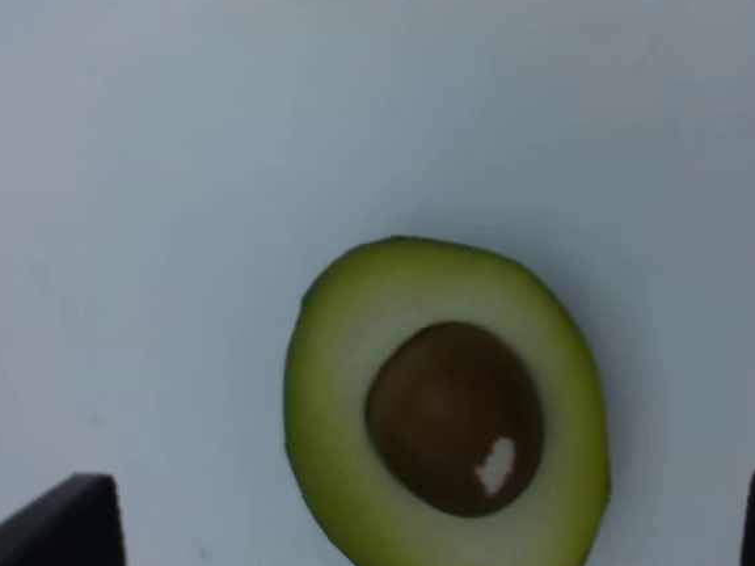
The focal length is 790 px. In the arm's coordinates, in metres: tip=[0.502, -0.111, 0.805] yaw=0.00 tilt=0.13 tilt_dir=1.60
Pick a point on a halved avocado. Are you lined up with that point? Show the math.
Halved avocado: pixel (445, 425)
Spot straight below the gripper: (435, 423)
Error right in the image: about 0.002 m
Error up in the image: about 0.000 m
Image right, in the arm's axes = (cos(yaw), sin(yaw)) = (cos(0.00), sin(0.00)) = (1.000, 0.000)
Image up, in the arm's axes = (-sin(yaw), cos(yaw)) = (0.000, 1.000)
Move = error right * image right + error up * image up = 0.002 * (1.000, 0.000) + 0.000 * (0.000, 1.000) = (0.002, 0.000) m
Target = tip + move = (0.502, -0.111) + (0.002, 0.000) = (0.504, -0.111) m
Length of the move = sqrt(0.002^2 + 0.000^2) = 0.002 m
Lined up (within 0.02 m)? 0.002 < 0.02, so yes
